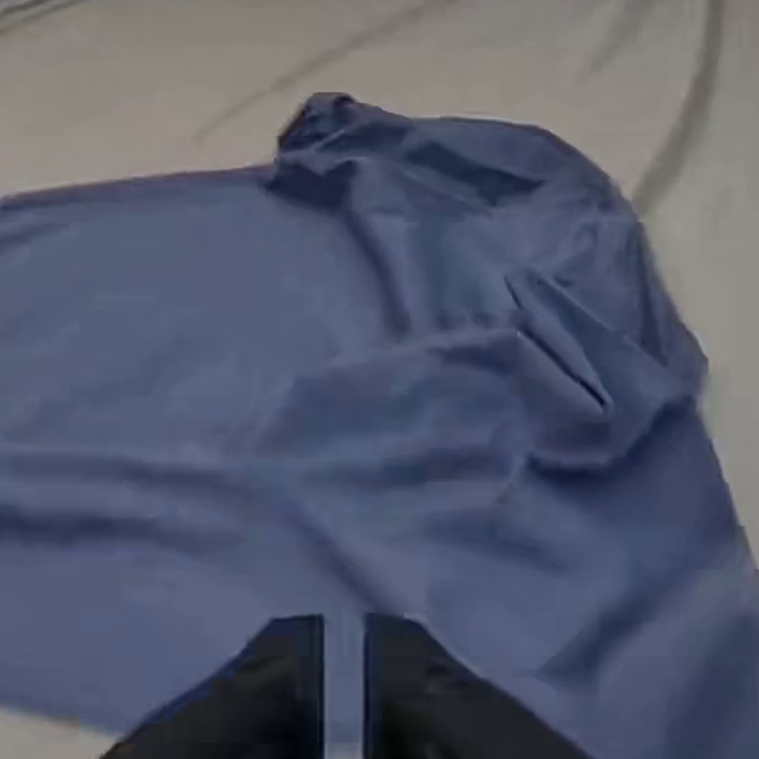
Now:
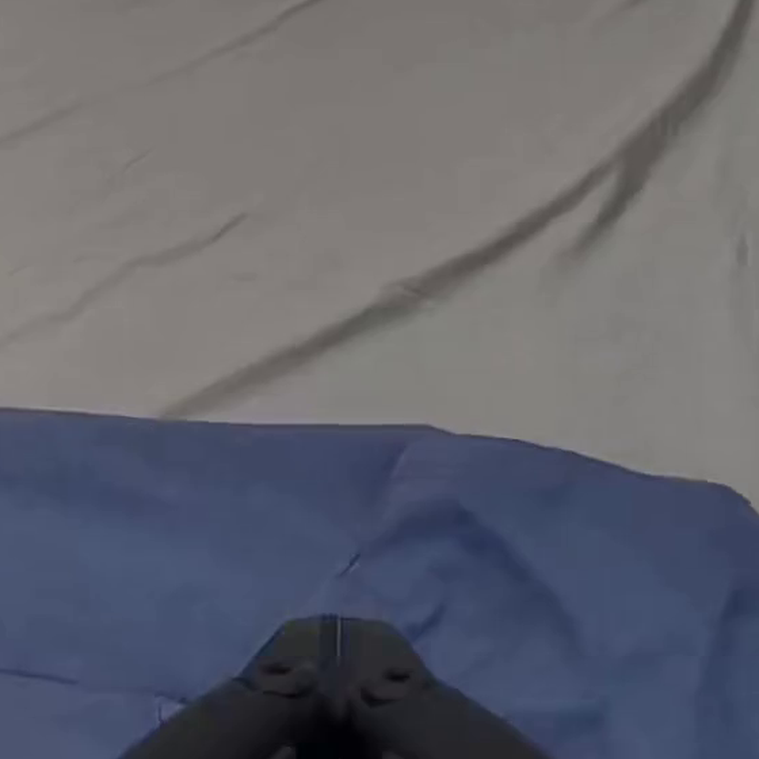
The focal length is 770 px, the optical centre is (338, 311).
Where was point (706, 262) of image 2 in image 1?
[709, 344]
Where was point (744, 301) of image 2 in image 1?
[757, 383]
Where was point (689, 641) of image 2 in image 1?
moved
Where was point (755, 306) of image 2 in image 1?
out of view
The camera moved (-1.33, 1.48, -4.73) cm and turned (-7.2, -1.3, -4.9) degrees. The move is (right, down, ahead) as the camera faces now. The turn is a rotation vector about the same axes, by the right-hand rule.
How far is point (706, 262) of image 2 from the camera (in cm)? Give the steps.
In image 1: (709, 344)
Lens distortion: too large to triangulate
Estimated depth ≈ 39.5 cm
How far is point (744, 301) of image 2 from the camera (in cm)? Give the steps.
In image 1: (757, 383)
Lens distortion: too large to triangulate
Estimated depth ≈ 37.2 cm
